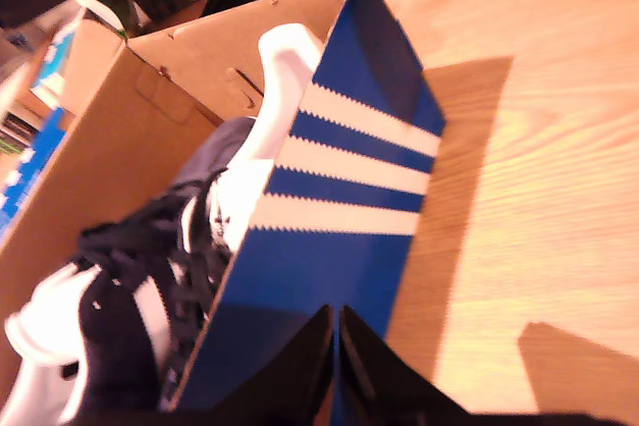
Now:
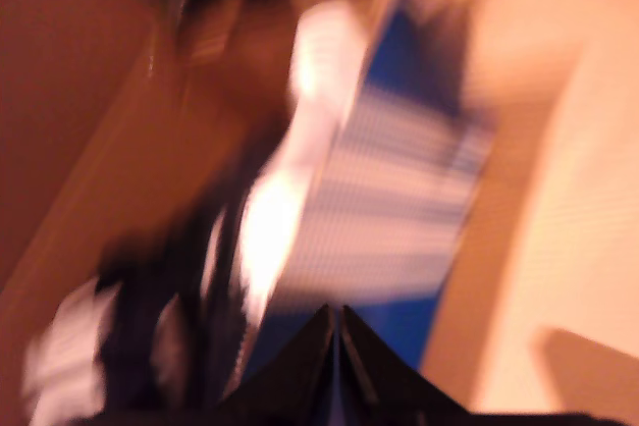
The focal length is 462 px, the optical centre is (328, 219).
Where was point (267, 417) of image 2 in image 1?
on the gripper
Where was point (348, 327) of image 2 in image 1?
on the gripper
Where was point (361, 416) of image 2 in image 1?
on the gripper
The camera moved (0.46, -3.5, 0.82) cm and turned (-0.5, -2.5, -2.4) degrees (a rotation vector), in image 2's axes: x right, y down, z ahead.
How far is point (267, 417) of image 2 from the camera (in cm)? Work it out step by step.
Match in image 1: it moves with the camera, so can't triangulate
Estimated depth ≈ 5.7 cm
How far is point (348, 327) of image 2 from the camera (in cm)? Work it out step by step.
Match in image 1: it moves with the camera, so can't triangulate
Estimated depth ≈ 11.3 cm
